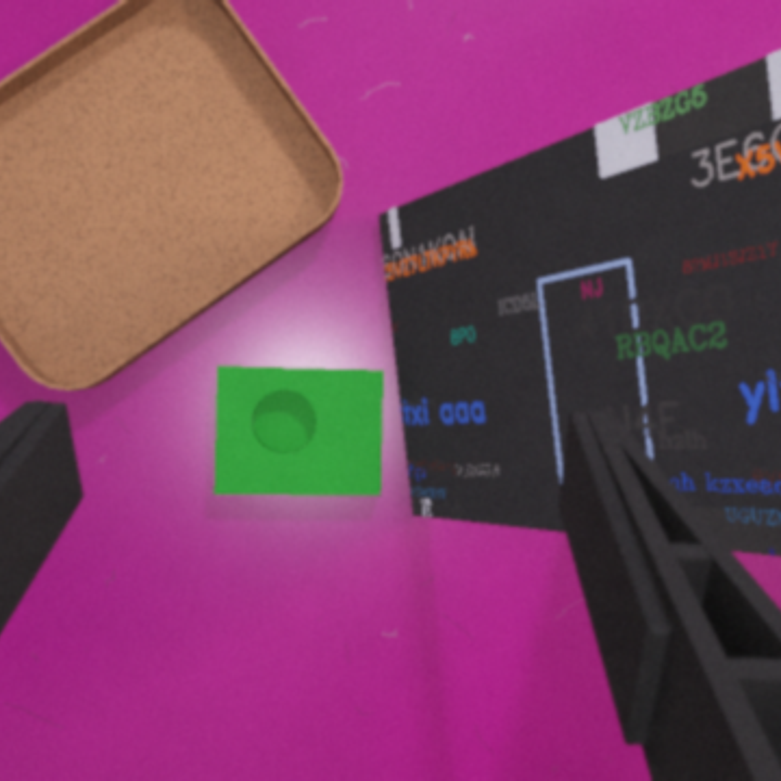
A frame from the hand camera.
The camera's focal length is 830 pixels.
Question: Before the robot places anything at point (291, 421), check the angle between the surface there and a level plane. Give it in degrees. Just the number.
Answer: 0

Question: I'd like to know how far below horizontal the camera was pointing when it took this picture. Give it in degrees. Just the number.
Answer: 84

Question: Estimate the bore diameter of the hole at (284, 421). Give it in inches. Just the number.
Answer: 1.0

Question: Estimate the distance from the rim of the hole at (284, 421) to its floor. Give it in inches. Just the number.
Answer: 0.3

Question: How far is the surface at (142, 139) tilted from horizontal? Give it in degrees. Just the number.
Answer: 0

